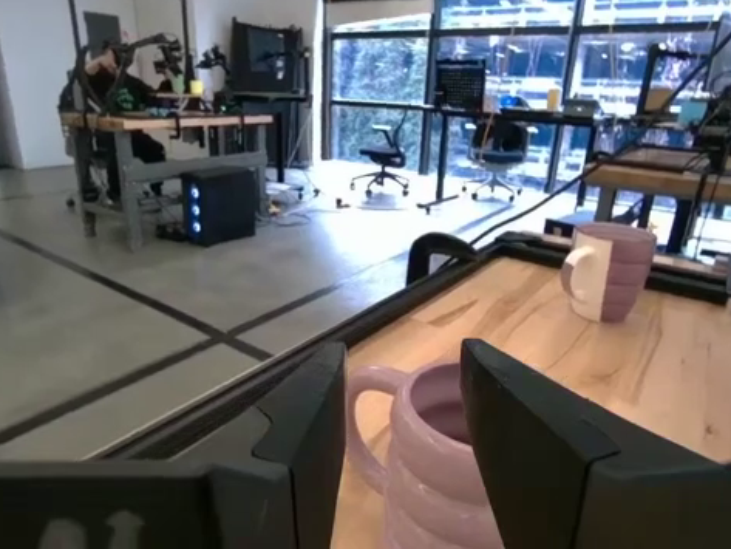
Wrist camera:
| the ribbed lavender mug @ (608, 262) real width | 4 in. |
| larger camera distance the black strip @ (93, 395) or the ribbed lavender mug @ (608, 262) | The black strip. |
